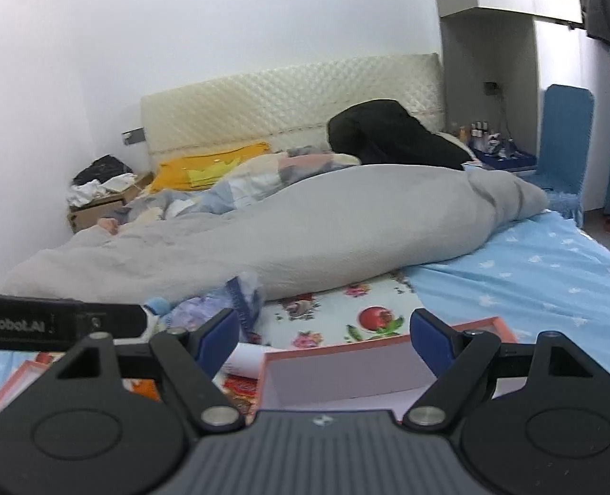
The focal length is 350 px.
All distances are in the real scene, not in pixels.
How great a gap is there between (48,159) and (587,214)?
3485mm

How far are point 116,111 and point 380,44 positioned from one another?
1.73 meters

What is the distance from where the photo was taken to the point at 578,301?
0.55 meters

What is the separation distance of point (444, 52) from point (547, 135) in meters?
0.80

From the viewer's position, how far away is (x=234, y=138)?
195.9 centimetres

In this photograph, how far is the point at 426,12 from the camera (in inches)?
67.09

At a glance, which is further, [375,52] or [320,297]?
[375,52]

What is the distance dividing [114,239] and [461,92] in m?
2.02

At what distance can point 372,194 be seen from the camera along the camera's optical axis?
0.94 m

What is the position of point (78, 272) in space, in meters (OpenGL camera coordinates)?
(-0.603, -0.074, -0.797)

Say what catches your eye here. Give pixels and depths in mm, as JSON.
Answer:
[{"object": "box", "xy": [343, 371], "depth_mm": 479}]

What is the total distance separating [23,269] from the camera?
815 millimetres

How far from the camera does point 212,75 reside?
6.206 feet

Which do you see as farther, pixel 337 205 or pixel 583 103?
pixel 583 103

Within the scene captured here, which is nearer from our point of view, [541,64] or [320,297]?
[320,297]

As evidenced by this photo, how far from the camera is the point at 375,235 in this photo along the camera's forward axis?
0.80 meters

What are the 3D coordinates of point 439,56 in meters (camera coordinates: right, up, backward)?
(0.809, 1.161, -1.804)

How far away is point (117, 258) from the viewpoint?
0.85 metres
